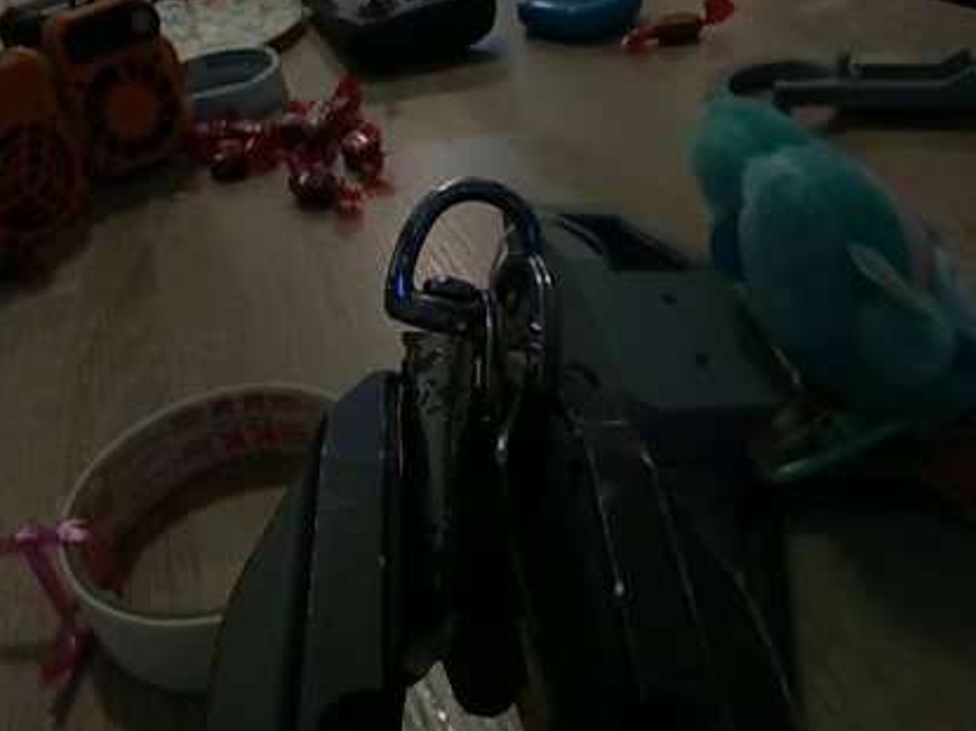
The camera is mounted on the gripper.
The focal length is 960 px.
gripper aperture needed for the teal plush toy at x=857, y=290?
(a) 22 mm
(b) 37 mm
b
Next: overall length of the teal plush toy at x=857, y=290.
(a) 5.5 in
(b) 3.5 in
b
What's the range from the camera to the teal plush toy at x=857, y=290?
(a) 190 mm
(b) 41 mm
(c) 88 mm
a
